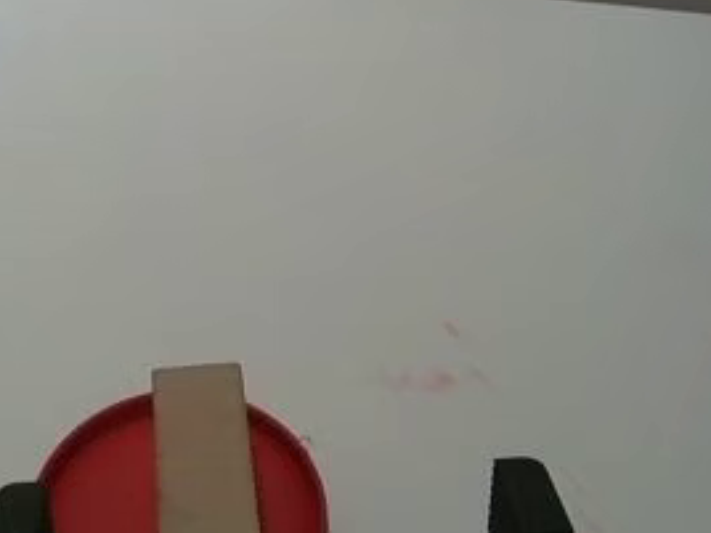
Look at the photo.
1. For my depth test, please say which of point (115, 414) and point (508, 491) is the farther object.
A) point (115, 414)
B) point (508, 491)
A
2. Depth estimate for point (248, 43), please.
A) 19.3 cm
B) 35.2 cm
B
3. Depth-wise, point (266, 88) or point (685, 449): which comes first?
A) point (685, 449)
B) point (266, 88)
A
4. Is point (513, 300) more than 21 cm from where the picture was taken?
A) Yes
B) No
A
